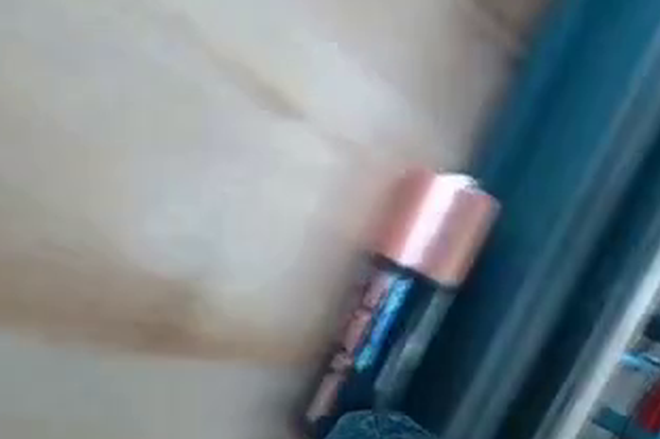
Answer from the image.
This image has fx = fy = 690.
Set the gripper width for the black-and-copper battery: how wide is it?
1.7 centimetres
Could you tell me how long the black-and-copper battery is in the real world?
5.0 centimetres
Please tell me the depth of the black-and-copper battery as seen from the camera.
12.2 centimetres
